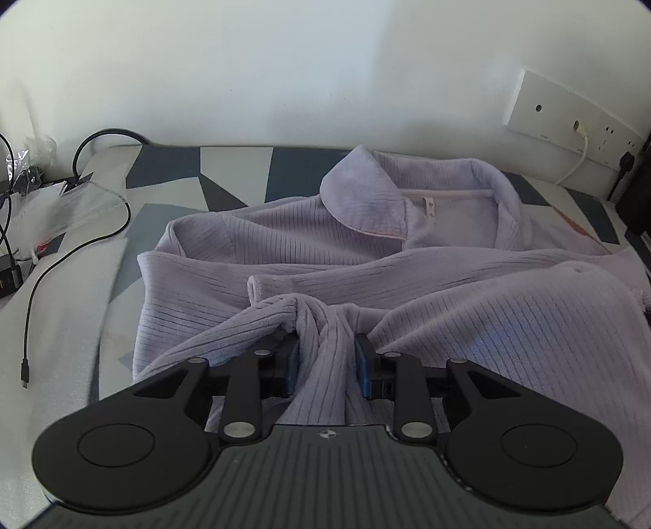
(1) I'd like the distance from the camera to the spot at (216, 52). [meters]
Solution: approximately 0.258 m
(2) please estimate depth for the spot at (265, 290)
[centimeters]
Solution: approximately 15.9 cm
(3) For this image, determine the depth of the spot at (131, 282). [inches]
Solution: approximately 8.6 in
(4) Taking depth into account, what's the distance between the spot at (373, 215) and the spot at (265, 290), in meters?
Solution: approximately 0.110 m
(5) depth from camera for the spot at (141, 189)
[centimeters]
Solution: approximately 29.4 cm
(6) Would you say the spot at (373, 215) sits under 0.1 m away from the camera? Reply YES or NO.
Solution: NO
